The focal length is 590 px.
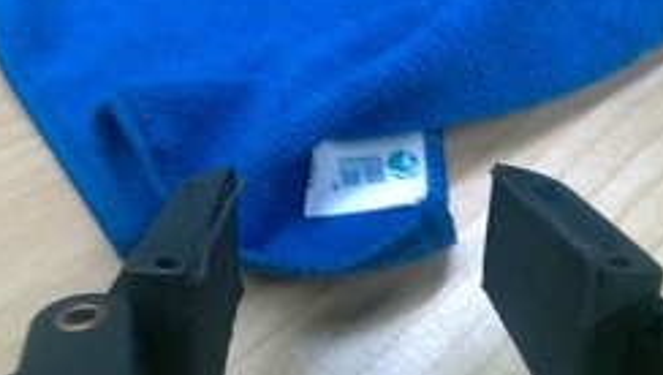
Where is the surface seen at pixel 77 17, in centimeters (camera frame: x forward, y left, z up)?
(19.4, 8.6, 5.7)

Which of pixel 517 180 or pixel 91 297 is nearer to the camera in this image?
pixel 91 297

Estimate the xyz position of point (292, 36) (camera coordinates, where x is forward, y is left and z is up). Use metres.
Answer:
(0.185, 0.013, 0.048)

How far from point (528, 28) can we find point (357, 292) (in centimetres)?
9.0

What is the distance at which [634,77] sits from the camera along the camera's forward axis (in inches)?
6.78

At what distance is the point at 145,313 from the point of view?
72 mm

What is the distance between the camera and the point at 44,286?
0.143 metres

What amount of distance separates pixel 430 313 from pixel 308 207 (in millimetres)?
38

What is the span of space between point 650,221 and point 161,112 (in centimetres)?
12.3

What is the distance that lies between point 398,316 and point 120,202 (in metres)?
0.074

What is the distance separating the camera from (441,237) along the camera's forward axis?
14.0 cm

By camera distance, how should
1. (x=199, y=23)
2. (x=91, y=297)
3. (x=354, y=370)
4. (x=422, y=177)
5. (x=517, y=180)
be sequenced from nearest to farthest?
(x=91, y=297) → (x=517, y=180) → (x=354, y=370) → (x=422, y=177) → (x=199, y=23)

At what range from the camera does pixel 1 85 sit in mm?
183

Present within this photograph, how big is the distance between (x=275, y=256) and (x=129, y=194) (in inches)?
1.67

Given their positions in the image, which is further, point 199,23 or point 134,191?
point 199,23

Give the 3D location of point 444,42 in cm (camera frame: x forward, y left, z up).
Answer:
(15.8, -3.0, 3.9)

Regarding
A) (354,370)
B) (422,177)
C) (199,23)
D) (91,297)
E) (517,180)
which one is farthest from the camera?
(199,23)

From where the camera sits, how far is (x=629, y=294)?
7.1cm

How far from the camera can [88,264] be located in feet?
0.479

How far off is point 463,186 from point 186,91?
7.6cm

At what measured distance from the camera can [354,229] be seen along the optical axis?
0.143m

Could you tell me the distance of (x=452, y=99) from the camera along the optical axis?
15.9 centimetres
